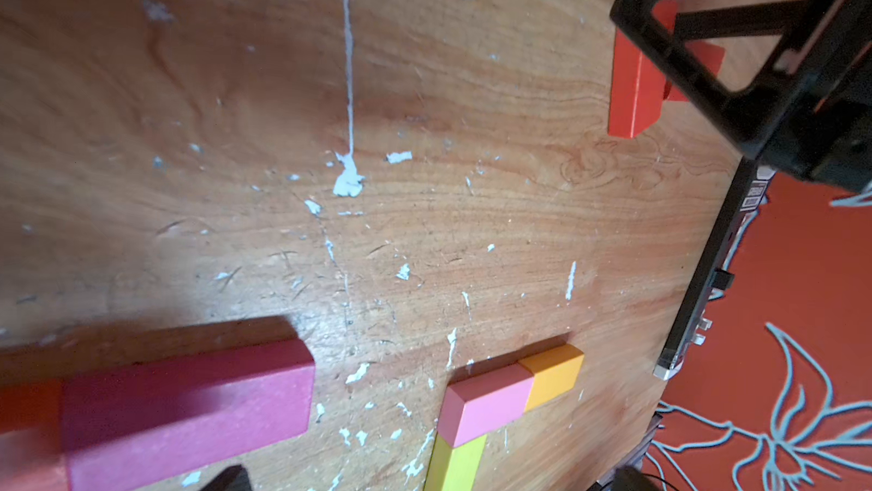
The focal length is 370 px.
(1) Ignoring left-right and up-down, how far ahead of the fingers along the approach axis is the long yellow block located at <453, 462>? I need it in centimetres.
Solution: 7.6 cm
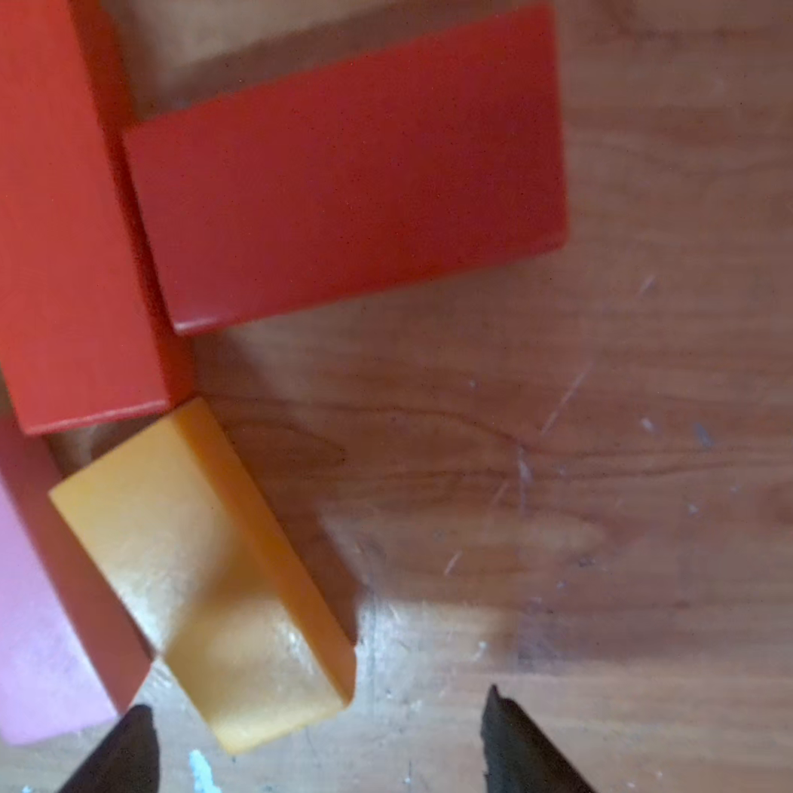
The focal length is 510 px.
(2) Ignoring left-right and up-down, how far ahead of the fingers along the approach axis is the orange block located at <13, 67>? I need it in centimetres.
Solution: 3.2 cm
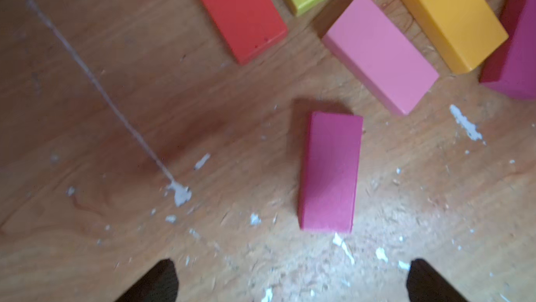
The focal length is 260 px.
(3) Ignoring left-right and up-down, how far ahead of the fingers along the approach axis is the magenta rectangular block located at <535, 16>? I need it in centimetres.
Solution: 8.6 cm
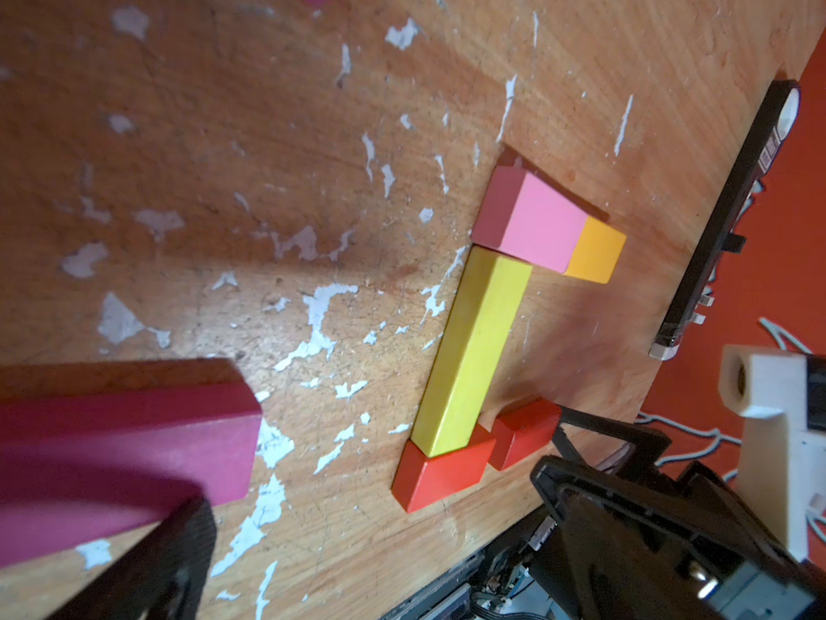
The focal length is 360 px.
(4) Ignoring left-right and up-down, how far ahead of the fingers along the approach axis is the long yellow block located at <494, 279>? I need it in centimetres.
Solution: 7.0 cm
